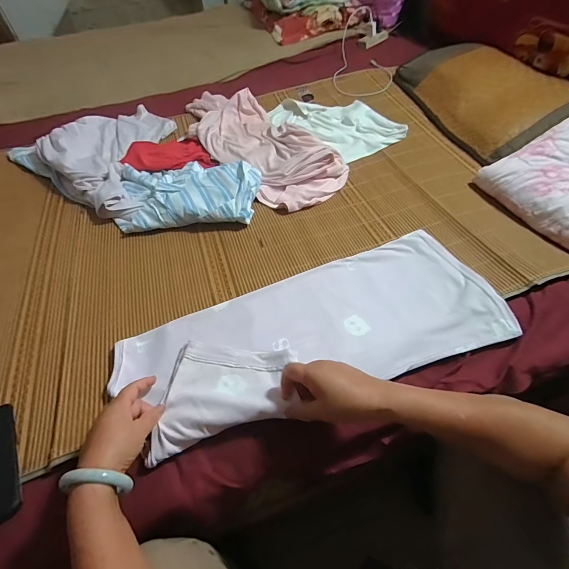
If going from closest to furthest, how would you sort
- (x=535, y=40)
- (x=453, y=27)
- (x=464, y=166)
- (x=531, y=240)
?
(x=531, y=240) < (x=464, y=166) < (x=535, y=40) < (x=453, y=27)

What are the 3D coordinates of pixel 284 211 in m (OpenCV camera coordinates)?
(-0.001, -0.172, 0.784)

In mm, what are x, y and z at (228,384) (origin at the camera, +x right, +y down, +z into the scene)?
(-82, 147, 491)

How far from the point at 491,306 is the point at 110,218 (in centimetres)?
81.8

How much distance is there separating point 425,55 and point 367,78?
20.3 cm

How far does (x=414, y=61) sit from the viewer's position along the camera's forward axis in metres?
1.163

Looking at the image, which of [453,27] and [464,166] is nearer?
[464,166]

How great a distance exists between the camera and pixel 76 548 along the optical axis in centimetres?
32.8

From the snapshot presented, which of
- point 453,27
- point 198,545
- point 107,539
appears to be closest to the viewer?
point 107,539

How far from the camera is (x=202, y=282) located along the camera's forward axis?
66.2 cm

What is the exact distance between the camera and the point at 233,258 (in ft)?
2.285

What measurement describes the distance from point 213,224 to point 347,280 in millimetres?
332

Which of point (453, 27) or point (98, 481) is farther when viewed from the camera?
point (453, 27)

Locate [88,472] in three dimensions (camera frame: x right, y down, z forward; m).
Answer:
(-0.209, 0.201, 0.357)

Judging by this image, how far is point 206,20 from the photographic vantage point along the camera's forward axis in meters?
1.876

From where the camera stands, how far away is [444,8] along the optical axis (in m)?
1.267

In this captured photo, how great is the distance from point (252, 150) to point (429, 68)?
2.272ft

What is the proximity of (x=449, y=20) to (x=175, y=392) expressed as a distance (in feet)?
5.243

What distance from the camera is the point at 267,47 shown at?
144.5 cm

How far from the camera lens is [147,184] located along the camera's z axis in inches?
33.76

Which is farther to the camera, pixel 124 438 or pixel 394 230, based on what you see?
pixel 394 230

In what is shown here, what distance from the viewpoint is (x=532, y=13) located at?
1016 mm

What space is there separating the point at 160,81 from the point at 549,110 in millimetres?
1365
